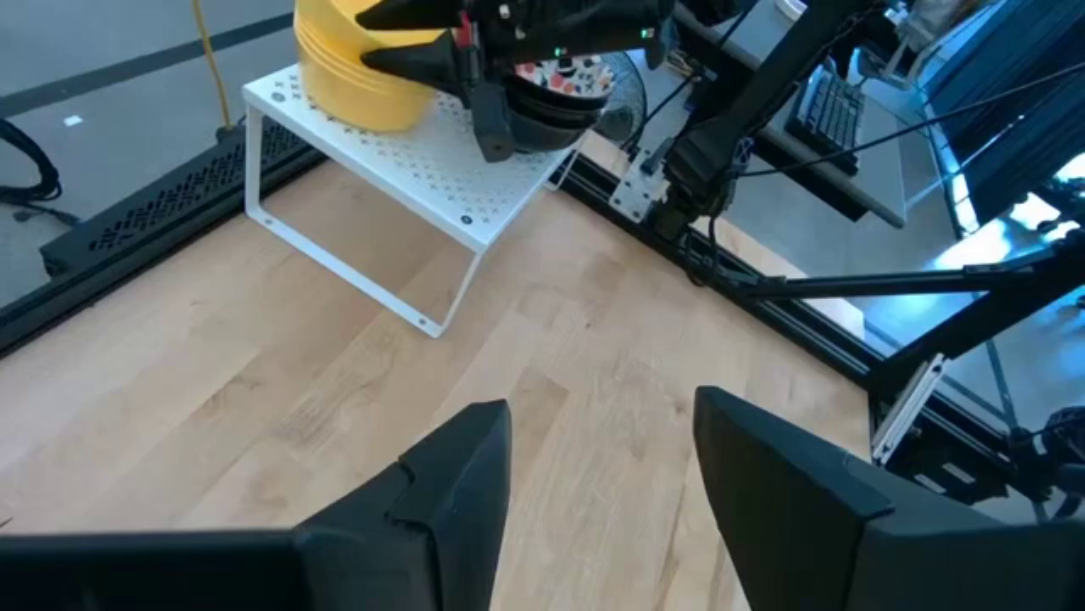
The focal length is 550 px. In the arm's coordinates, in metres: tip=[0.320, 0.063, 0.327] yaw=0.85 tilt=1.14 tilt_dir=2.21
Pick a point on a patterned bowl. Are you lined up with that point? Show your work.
Patterned bowl: at (568, 80)
Going straight down, the gripper lands: below the image
Offset right in the image ≈ 0.048 m
Offset up in the image ≈ 0.372 m
Image right, in the arm's axes = (cos(yaw), sin(yaw)) = (cos(0.85), sin(0.85)) = (0.660, 0.751)
Image up, in the arm's axes = (-sin(yaw), cos(yaw)) = (-0.751, 0.660)
Move = offset right × image right + offset up × image up = 0.048 × (0.660, 0.751) + 0.372 × (-0.751, 0.660) = (-0.248, 0.282) m
Goal = tip + move = (0.320, 0.063) + (-0.248, 0.282) = (0.072, 0.345) m
Length of the move = √((-0.248)² + 0.282²) = 0.376 m
Lined up (within 0.02 m)? 0.376 ≥ 0.02, so no
